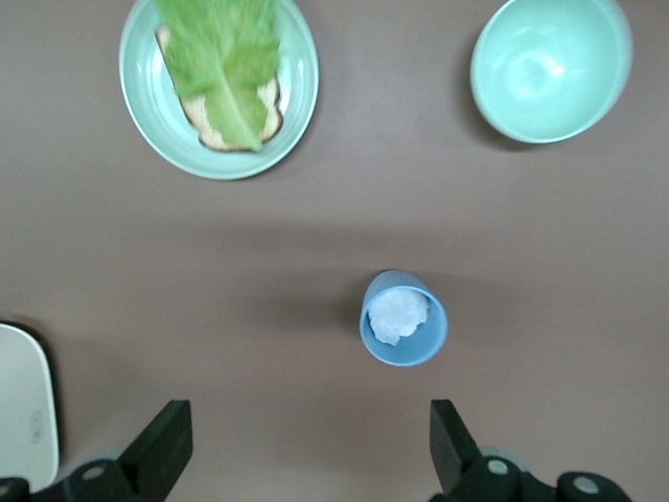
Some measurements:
Between the spot at pixel <578, 82> and the spot at pixel <7, 257>, the object deeper in the scene is the spot at pixel <7, 257>.
The range from the camera to the spot at pixel <545, 82> is 16 in.
From the look of it, the spot at pixel <63, 141> is 18 in from the camera.
The spot at pixel <90, 481> appears at a camera distance of 4 in.
